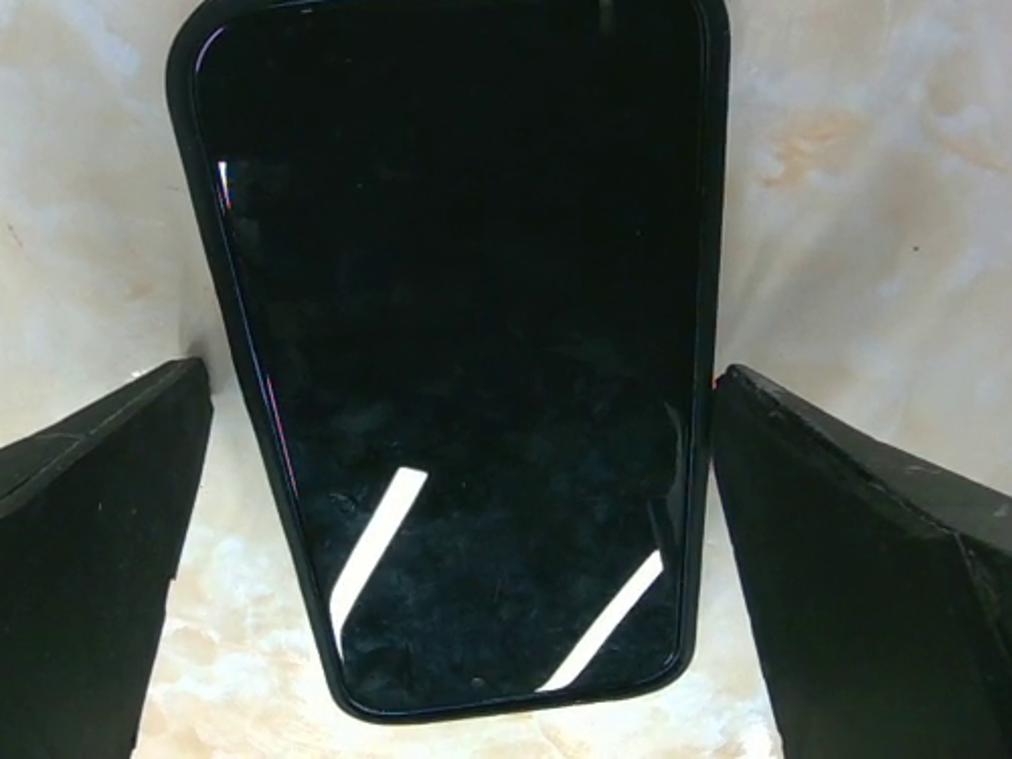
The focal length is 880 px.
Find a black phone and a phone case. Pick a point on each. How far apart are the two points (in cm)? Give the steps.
Black phone: pixel (468, 294), depth ≈ 13.8 cm
Phone case: pixel (717, 191), depth ≈ 13.5 cm
Offset in the image plane ≈ 4.2 cm
Depth offset = 13.8 − 13.5 = 0.3 cm
Distance = √(offset in the image plane² + depth offset²) = √(4.2² + 0.3²) = 4.2 cm
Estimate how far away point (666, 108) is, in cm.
12.6
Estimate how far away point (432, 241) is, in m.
0.134
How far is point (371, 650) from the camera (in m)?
0.175
